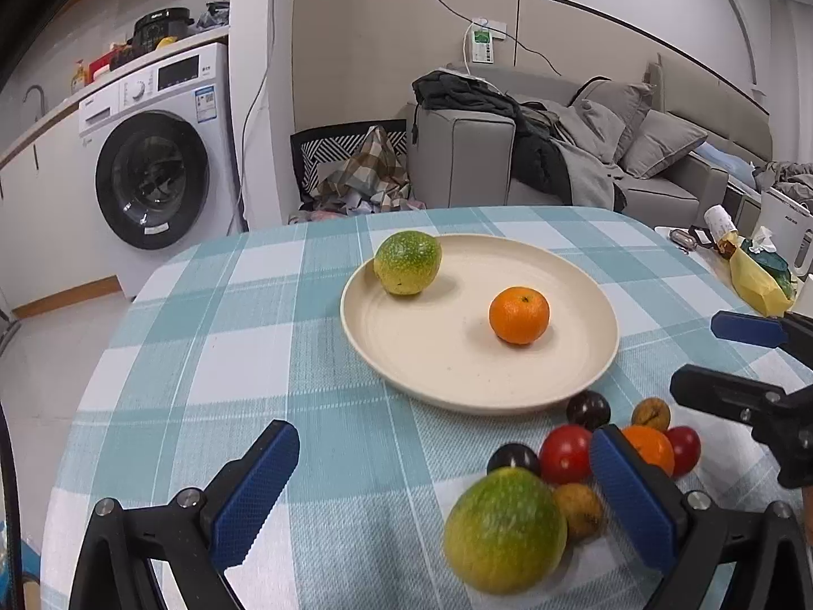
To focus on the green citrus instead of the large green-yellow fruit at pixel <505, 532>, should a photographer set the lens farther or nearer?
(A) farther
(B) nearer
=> (A) farther
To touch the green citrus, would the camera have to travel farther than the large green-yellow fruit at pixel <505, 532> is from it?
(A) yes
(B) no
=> (A) yes
